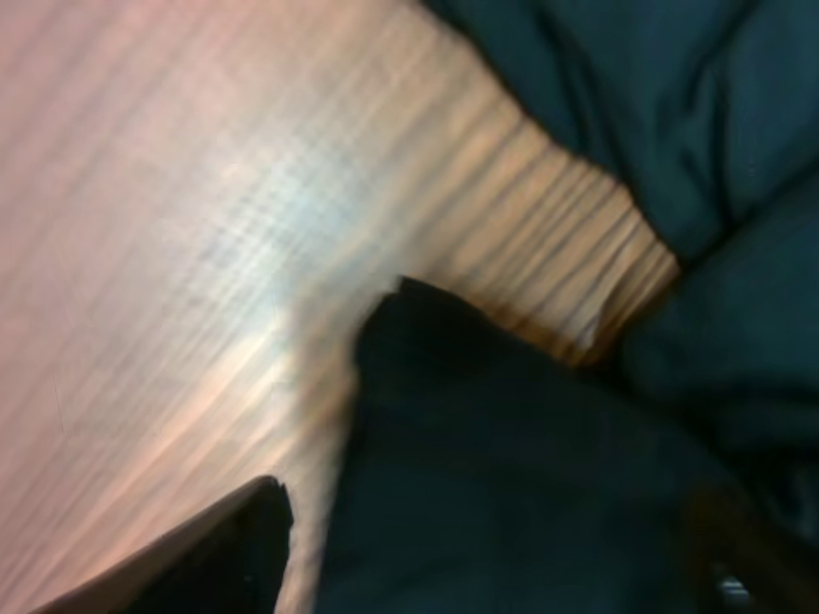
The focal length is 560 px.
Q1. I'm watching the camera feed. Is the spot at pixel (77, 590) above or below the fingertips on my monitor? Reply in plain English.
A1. In the image, the spot at pixel (77, 590) is below the fingertips.

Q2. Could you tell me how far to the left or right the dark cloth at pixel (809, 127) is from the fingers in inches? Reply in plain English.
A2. Maybe 3.8 in right.

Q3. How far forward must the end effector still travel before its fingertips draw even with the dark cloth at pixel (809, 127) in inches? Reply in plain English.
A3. Close to 3.9 in.

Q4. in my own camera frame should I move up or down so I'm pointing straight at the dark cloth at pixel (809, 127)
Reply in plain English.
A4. Camera frame says up.

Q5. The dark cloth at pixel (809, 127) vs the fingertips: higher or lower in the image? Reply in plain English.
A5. The dark cloth at pixel (809, 127) is higher in the image.

